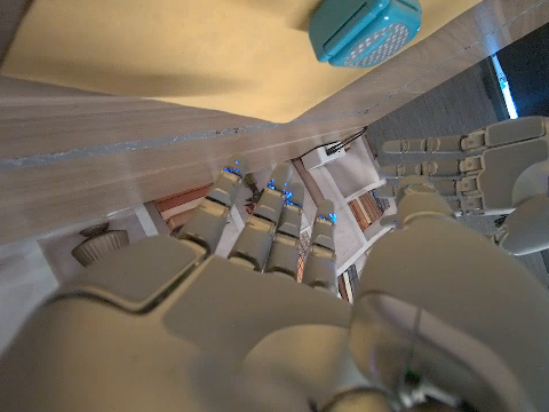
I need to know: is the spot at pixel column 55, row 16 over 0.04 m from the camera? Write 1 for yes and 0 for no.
1
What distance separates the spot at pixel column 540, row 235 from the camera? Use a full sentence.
The camera's distance to the spot at pixel column 540, row 235 comes out to 0.230 m.
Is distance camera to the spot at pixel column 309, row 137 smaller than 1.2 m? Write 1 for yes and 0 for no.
1
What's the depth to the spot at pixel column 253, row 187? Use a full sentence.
Relative to the camera, the spot at pixel column 253, row 187 sits at a depth of 0.610 m.
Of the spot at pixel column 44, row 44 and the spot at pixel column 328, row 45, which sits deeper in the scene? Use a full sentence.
Out of the spot at pixel column 44, row 44 and the spot at pixel column 328, row 45, the one further from the camera is the spot at pixel column 328, row 45.
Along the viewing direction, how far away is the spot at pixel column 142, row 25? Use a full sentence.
The camera is separated from the spot at pixel column 142, row 25 by 0.123 m.
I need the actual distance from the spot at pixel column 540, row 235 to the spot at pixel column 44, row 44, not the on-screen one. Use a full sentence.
Measured in 3D, the distance from the spot at pixel column 540, row 235 to the spot at pixel column 44, row 44 is 0.379 m.
